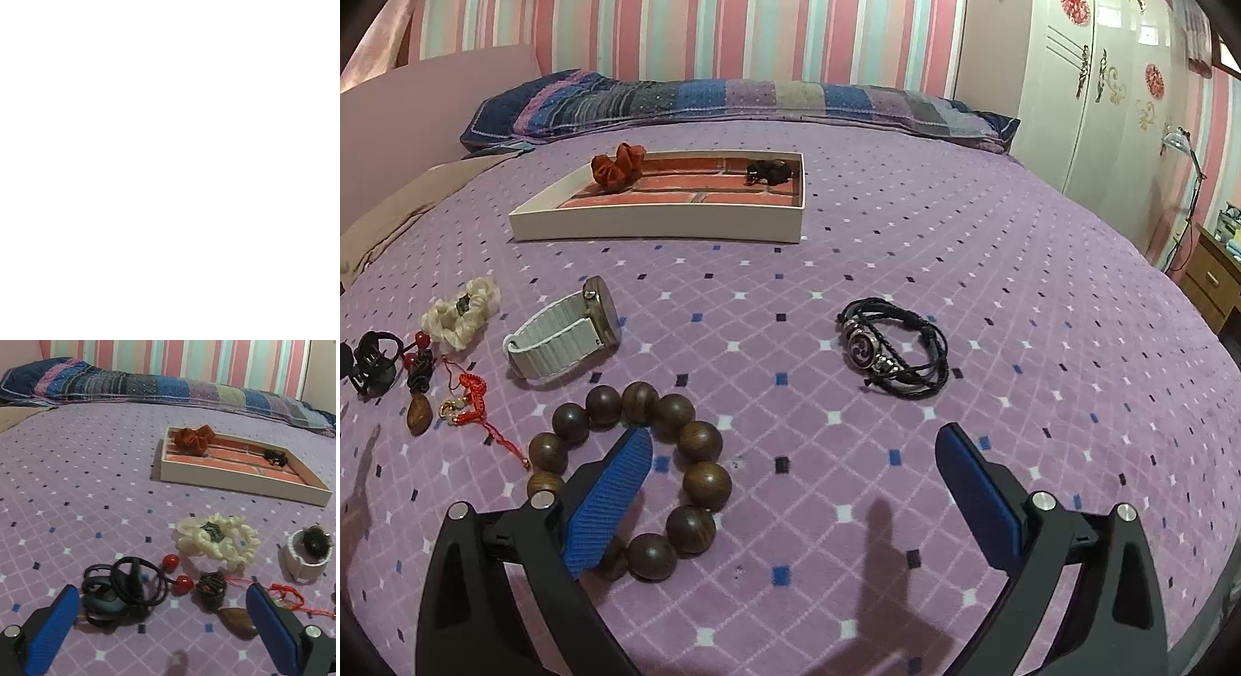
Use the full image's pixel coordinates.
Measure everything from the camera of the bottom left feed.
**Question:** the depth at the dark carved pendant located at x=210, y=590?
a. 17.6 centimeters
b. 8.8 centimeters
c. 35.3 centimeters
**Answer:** a

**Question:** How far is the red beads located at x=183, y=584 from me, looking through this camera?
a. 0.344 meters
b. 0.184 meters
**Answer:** b

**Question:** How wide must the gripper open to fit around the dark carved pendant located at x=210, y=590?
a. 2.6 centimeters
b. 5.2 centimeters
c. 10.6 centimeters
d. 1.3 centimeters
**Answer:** a

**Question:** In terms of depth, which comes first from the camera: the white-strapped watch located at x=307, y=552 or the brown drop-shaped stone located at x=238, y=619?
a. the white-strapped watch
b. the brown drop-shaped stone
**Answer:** b

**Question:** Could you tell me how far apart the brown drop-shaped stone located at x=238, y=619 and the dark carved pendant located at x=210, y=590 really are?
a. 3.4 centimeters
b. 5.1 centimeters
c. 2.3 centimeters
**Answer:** a

